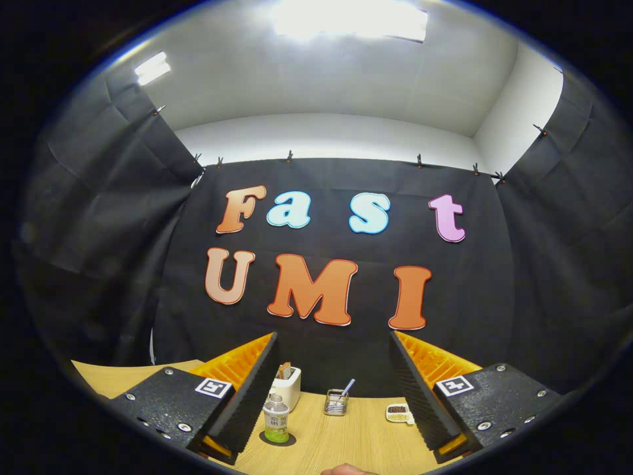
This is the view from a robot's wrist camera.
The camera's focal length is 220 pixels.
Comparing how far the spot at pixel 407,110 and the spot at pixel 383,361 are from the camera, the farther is the spot at pixel 407,110.
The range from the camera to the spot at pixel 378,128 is 7.1 feet.
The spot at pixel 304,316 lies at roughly 2.5 feet from the camera.
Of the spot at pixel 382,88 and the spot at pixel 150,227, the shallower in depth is the spot at pixel 150,227.
